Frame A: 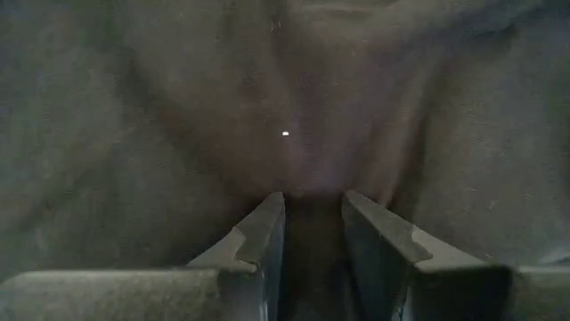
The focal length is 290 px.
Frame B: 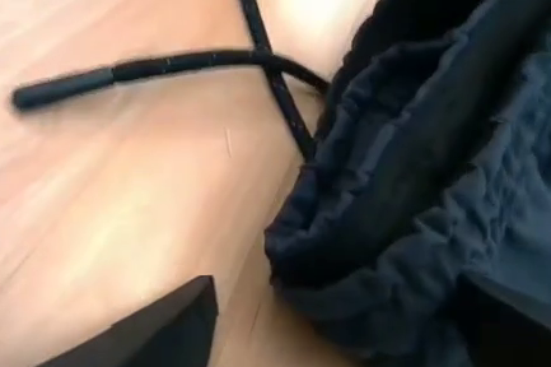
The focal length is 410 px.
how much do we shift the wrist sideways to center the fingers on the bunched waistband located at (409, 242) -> right: 1.6 cm
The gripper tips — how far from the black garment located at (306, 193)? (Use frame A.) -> around 0.7 cm
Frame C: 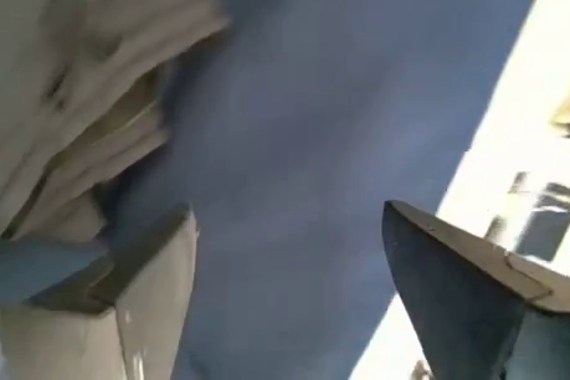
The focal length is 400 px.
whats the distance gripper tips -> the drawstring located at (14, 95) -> around 17.0 cm
